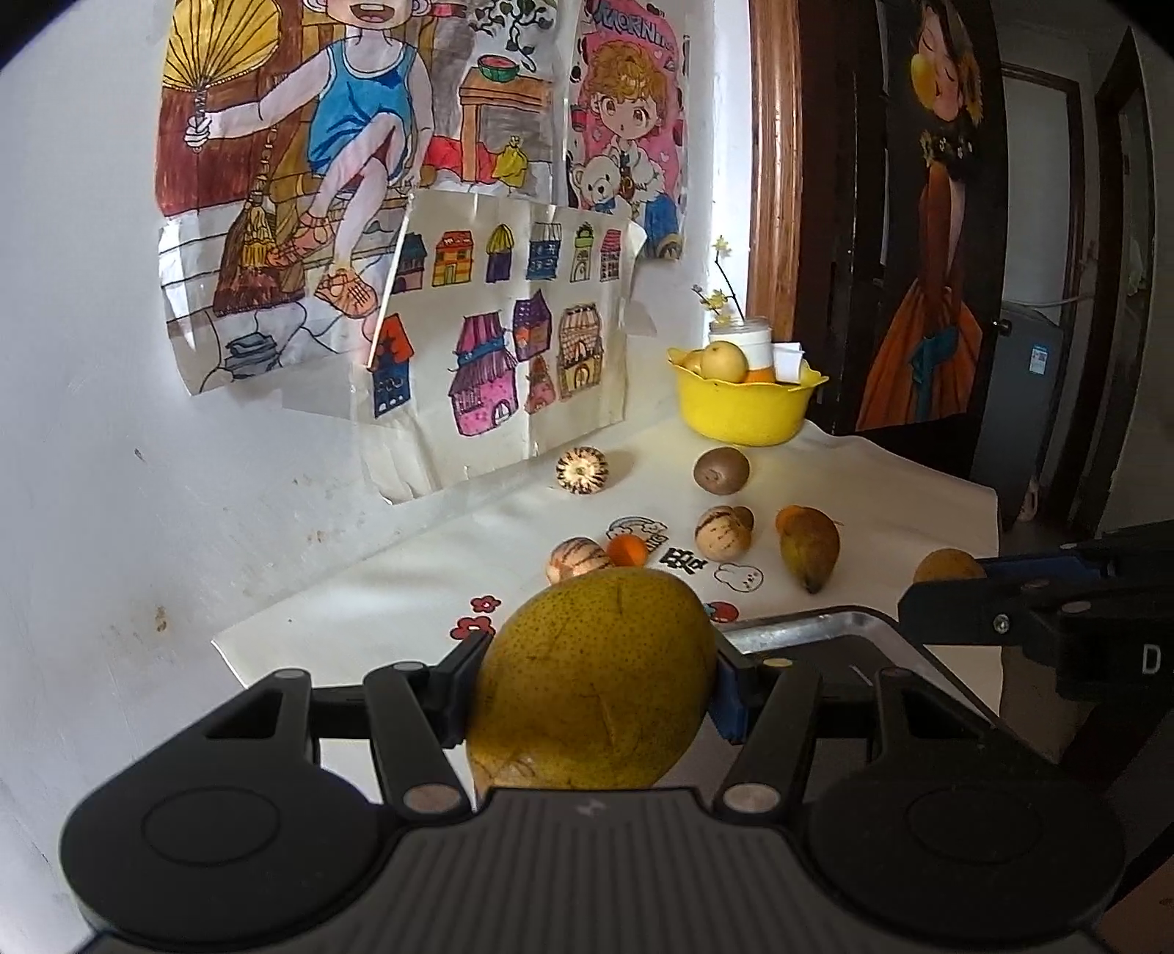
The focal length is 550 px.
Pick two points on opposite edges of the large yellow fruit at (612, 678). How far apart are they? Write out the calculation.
Actual size ~ 5.2 cm
Edges: (475, 686), (714, 673)
Size in pixels = sqrt((714 - 475)**2 + (686 - 673)**2) = 239 px
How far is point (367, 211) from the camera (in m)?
0.339
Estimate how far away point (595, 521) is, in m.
0.518
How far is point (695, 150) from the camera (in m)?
0.645
